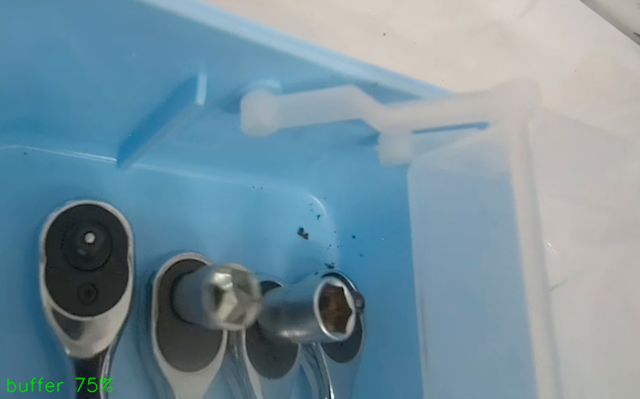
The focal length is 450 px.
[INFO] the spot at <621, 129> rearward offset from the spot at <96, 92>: 31.8 centimetres
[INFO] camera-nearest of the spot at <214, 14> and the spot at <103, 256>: the spot at <214, 14>
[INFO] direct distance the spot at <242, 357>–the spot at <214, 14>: 9.4 centimetres
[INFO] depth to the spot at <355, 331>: 16.6 centimetres
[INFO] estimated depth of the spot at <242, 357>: 13.7 centimetres
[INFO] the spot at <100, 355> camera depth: 11.0 centimetres
